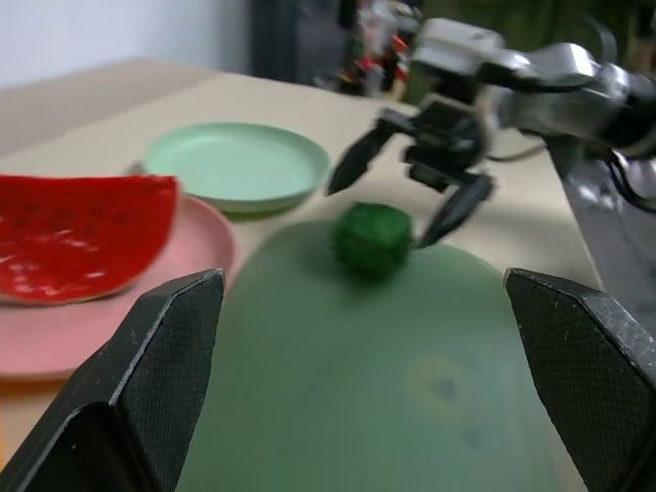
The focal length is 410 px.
<question>Verify: pixel (290,172) has smaller depth from the camera than pixel (488,49). Yes or no?</question>
<answer>no</answer>
<question>Estimate the camera's range to pixel (454,134). A rough figure will do.</question>
<answer>From the viewpoint of this photo, pixel (454,134) is 292 mm away.</answer>
<question>Depth of pixel (346,251) from the viewer? A rough figure will do.</question>
<answer>The distance between the lens and pixel (346,251) is 297 mm.</answer>
<question>Looking at this photo, what's the depth of pixel (157,341)? A rough figure will do.</question>
<answer>From the viewpoint of this photo, pixel (157,341) is 66 mm away.</answer>
<question>Depth estimate for pixel (568,118), please. A rough figure will do.</question>
<answer>From the lens, pixel (568,118) is about 345 mm away.</answer>
